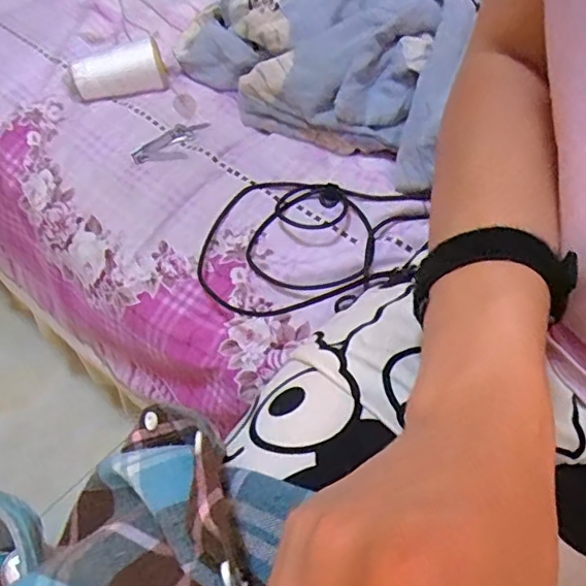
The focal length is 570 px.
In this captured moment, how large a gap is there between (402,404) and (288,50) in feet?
1.608

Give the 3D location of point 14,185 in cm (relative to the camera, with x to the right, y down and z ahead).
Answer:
(-32.8, -12.7, 69.5)

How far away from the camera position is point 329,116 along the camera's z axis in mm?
638

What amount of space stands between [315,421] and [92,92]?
57.4 centimetres

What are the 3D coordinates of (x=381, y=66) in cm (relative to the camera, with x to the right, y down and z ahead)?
(9.4, -24.0, 61.5)

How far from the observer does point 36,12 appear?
786 mm

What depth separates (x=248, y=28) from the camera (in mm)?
675

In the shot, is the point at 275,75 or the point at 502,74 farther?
the point at 275,75

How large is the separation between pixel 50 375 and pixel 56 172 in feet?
1.478

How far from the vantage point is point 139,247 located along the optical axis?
62.2 cm

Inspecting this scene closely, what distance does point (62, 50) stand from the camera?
0.756m

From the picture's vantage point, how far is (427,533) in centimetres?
16.2

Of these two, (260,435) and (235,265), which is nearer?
(260,435)

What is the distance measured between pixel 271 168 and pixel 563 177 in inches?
16.76

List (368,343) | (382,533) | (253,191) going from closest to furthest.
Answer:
(382,533) < (368,343) < (253,191)

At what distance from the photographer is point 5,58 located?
2.471 feet

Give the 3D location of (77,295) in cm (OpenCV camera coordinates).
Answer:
(-24.8, 0.3, 67.4)

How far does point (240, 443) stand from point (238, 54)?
52.2cm

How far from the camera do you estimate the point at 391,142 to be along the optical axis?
63.0 cm

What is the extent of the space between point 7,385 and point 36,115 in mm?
510

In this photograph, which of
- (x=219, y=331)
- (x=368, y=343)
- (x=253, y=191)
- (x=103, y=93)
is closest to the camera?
(x=368, y=343)

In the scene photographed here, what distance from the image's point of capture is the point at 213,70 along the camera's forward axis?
73.2 cm

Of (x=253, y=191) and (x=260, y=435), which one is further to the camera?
(x=253, y=191)
